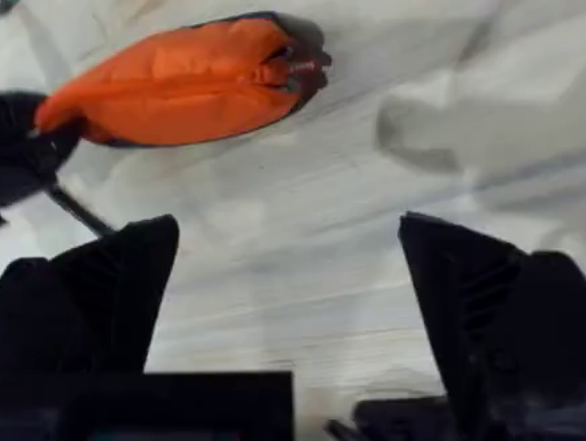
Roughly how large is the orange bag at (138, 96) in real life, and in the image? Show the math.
Physical size: about 23.4 cm
Edge pixels: (34, 119), (329, 56)
Size in the image = sqrt((329 - 34)^2 + (119 - 56)^2) = 302 px
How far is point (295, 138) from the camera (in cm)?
39.1
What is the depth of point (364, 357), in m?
0.416
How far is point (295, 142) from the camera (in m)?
0.391
